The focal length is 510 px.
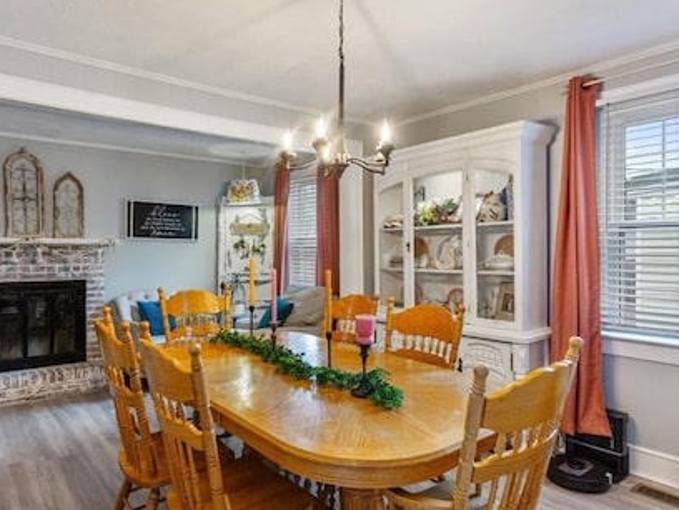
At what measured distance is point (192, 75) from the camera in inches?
128

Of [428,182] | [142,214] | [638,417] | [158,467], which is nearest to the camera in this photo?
[158,467]

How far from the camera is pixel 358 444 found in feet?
4.67

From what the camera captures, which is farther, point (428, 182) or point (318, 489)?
point (428, 182)

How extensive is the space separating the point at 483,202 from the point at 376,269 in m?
1.10

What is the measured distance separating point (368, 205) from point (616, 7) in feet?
7.94

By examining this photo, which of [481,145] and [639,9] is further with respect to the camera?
[481,145]

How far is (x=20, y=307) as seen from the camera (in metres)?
4.68

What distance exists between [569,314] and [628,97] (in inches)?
52.1

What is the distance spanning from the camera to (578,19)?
2589mm

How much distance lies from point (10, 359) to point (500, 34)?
4.79 meters

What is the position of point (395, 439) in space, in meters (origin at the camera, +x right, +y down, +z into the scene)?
(0.16, 0.52, 1.47)

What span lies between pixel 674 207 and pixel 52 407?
15.9 ft

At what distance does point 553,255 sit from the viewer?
3424 mm

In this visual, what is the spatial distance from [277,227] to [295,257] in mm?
410

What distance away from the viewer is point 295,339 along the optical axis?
3.09 m

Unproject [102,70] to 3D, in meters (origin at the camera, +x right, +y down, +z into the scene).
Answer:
(-1.43, -1.11, 3.03)

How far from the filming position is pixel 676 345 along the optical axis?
294 centimetres

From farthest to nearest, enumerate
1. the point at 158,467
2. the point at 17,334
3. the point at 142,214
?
1. the point at 142,214
2. the point at 17,334
3. the point at 158,467

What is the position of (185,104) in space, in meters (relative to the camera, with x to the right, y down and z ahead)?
(-1.03, -1.01, 3.40)

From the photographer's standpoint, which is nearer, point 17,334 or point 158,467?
point 158,467

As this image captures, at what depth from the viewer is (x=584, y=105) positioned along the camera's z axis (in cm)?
321

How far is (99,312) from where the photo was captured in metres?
5.08
